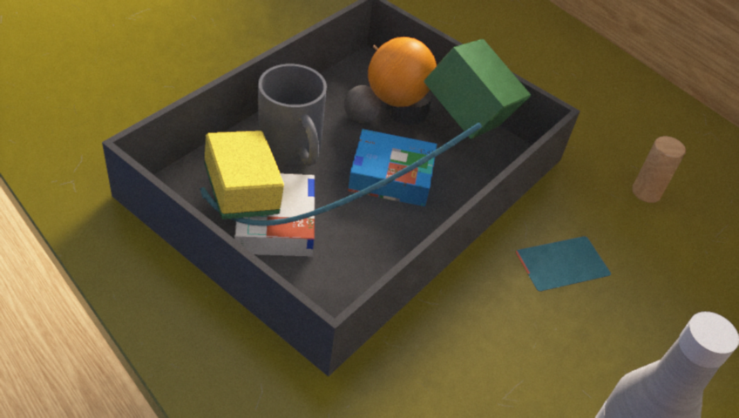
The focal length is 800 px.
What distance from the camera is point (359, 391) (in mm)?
696

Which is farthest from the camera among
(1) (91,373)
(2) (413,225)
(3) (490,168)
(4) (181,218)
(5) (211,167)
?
(1) (91,373)

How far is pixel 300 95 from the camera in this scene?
885 millimetres

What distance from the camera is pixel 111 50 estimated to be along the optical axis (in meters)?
0.973

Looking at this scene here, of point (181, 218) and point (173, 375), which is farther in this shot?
point (181, 218)

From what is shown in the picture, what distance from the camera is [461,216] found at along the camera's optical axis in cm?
74.7

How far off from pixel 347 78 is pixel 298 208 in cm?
25.3

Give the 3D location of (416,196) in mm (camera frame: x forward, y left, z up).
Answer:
(841, -49, 13)

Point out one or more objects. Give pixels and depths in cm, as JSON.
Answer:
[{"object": "block", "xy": [476, 87], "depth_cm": 83.4}, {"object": "sponge", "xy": [243, 174], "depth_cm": 75.2}]

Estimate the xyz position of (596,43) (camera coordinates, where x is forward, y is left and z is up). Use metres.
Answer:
(1.101, -0.313, 0.229)

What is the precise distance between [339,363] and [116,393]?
0.930m

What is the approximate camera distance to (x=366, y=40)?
102.7cm

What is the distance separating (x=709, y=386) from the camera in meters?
0.740

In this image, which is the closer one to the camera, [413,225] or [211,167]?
[211,167]

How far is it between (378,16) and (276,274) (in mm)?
441

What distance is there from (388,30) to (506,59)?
16.9 centimetres

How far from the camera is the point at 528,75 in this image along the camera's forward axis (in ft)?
3.392

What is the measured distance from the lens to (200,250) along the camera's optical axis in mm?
742
